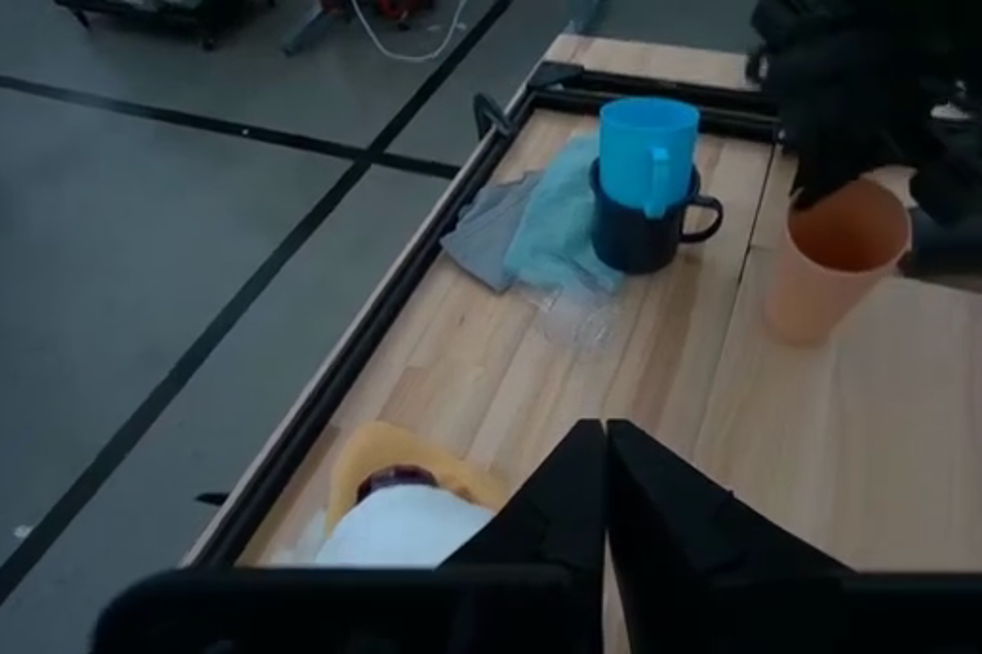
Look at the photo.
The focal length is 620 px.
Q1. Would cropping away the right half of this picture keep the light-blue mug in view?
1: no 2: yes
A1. 1

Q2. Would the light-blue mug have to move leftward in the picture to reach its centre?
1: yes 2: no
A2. 1

